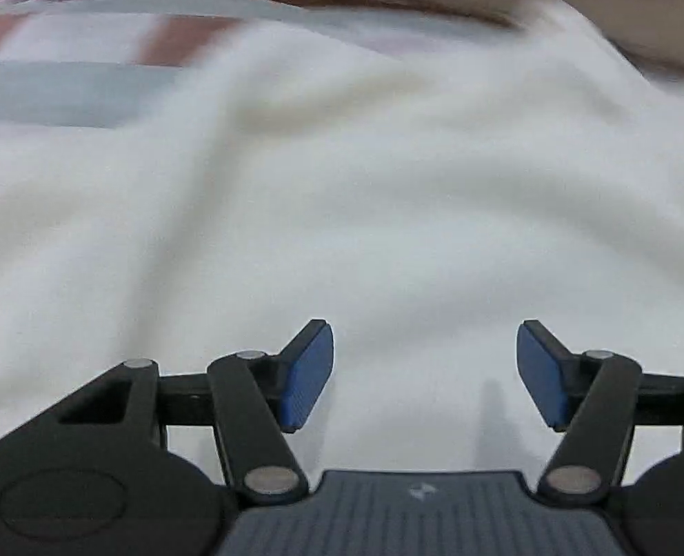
The checked sheet at [1, 82] — depth, in metres?
0.310 meters
Depth reading at pixel [32, 210], in metres?
0.244 meters
How far off is the cream-white fleece garment at [414, 199] from pixel [560, 283], in metres?
0.087 meters
Tell me the distance from the camera to the cream-white fleece garment at [414, 199]. (in metres)
0.259 meters
depth of pixel [544, 83]
(in metres)
0.298 meters
Can you see whether pixel [546, 230] or pixel [593, 363] is farther from the camera?
pixel [546, 230]
What depth would a depth sensor at the camera report for pixel [560, 283], in metres?
0.246 meters
Pixel [481, 323] and pixel [247, 376]: which of them is farther from the lens?
pixel [481, 323]
